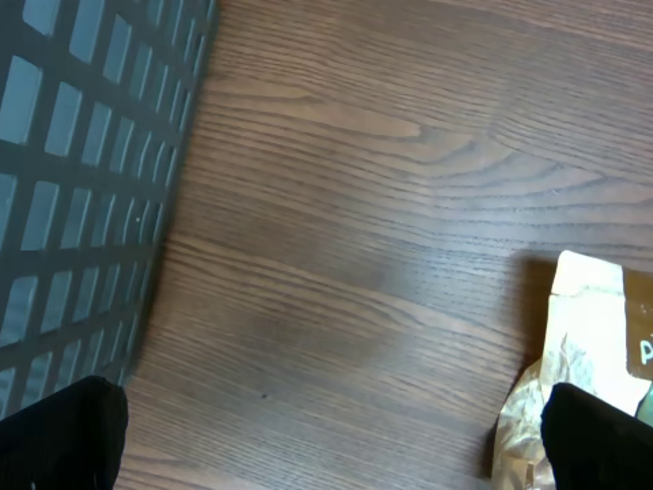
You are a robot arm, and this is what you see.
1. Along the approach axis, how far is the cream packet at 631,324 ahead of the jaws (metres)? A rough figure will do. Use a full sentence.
Measured along the approach axis, the fingertips are short of the cream packet at 631,324 by 0.14 metres.
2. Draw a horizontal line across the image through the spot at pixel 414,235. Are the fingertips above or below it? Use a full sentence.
The fingertips appear below the spot at pixel 414,235 in the image.
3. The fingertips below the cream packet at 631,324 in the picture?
Yes.
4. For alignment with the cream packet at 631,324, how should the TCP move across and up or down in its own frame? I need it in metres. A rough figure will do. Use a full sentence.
The in-plane displacement from the gripper axis to the cream packet at 631,324 amounts to 0.18 metres right and 0.08 metres down.
